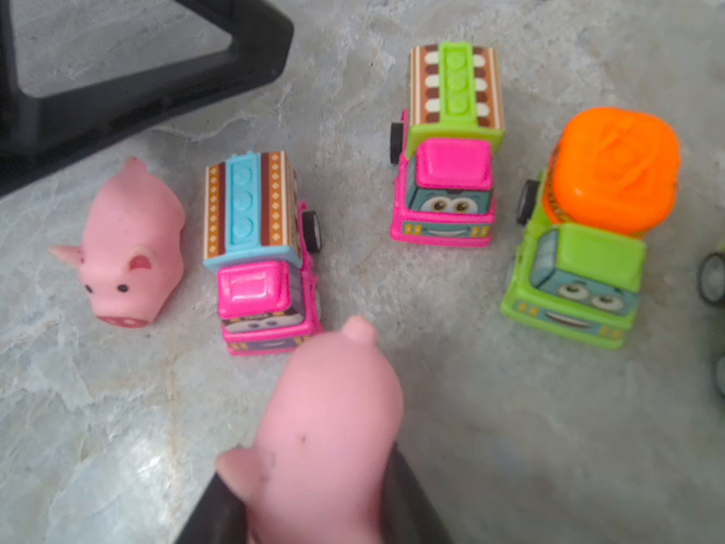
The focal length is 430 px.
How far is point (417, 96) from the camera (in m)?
0.121
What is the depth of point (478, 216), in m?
0.122
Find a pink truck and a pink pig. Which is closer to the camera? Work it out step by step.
Pink truck: pixel (263, 230), depth ≈ 11.5 cm
Pink pig: pixel (305, 477), depth ≈ 7.9 cm
Compare the depths: 7.9 < 11.5
Closer: pink pig
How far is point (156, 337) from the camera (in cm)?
14.5
